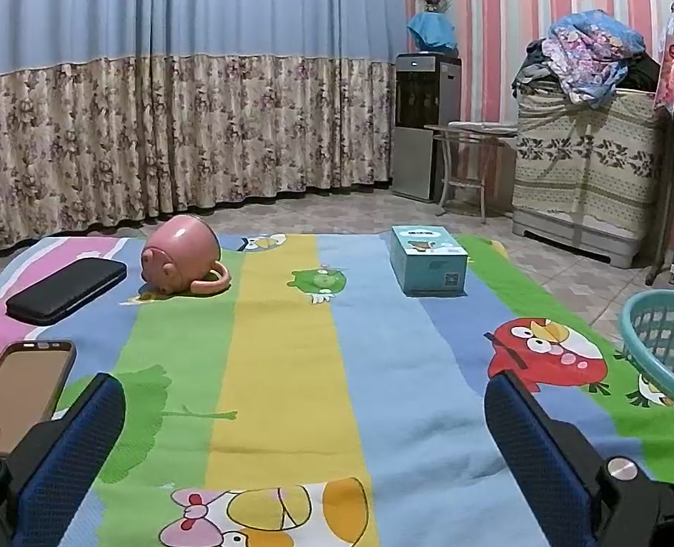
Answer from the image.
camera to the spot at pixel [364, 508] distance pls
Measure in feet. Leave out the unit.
0.7

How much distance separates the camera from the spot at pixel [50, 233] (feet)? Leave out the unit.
6.6

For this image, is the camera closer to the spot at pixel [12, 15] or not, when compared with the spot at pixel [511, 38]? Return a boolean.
True

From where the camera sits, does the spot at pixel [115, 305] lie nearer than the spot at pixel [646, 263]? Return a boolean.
True

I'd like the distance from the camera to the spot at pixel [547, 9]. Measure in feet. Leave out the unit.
7.1

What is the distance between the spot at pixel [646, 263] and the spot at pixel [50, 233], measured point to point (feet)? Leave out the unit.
10.4

